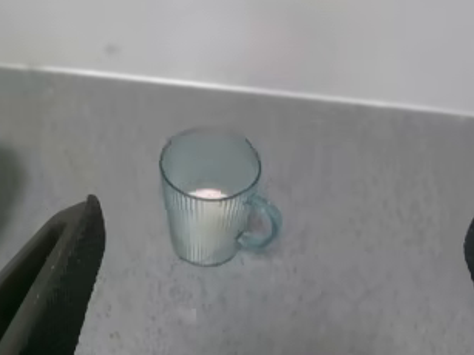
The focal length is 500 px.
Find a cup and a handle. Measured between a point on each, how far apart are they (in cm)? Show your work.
Cup: pixel (209, 158), depth ≈ 48.2 cm
Handle: pixel (253, 241), depth ≈ 49.6 cm
Gap across the image ≈ 9.1 cm
Depth gap = 49.6 − 48.2 = 1.4 cm
Distance = √(gap across the image² + depth gap²) = √(9.1² + 1.4²) = 9.2 cm
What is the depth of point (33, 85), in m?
0.616
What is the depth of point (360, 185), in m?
0.567
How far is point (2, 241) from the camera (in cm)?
48.2
